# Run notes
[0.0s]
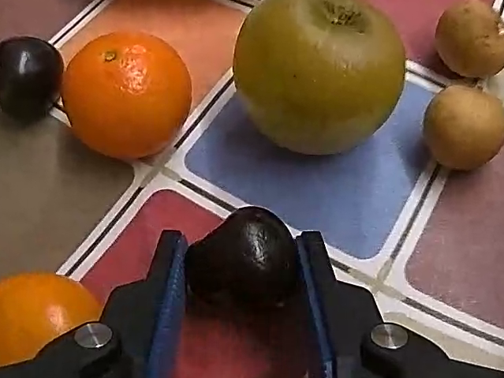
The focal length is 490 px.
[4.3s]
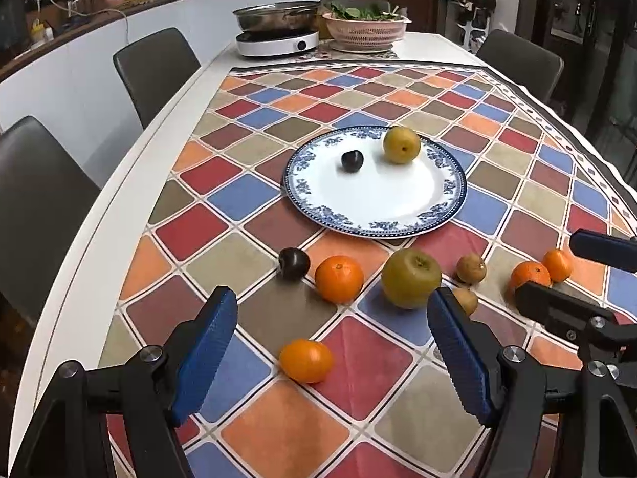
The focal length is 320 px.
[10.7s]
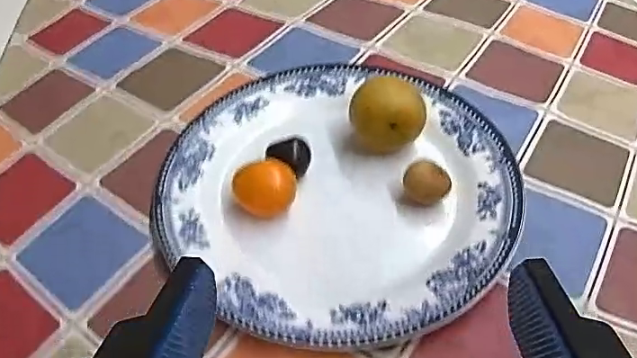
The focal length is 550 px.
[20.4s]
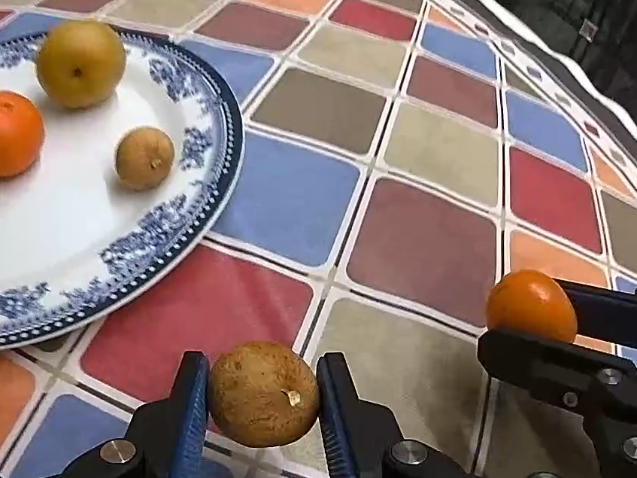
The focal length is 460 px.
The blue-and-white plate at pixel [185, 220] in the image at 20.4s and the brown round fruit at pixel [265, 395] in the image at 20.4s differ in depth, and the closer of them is the brown round fruit.
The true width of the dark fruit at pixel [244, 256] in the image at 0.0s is 2.6cm.
